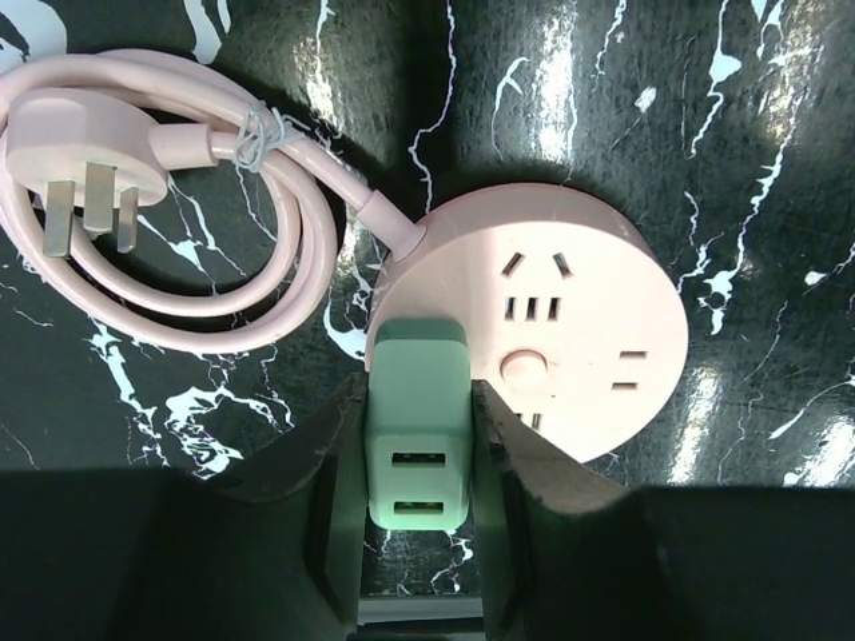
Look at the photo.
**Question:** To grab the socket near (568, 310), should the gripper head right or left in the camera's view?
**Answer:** right

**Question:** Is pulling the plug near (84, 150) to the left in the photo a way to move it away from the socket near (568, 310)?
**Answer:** yes

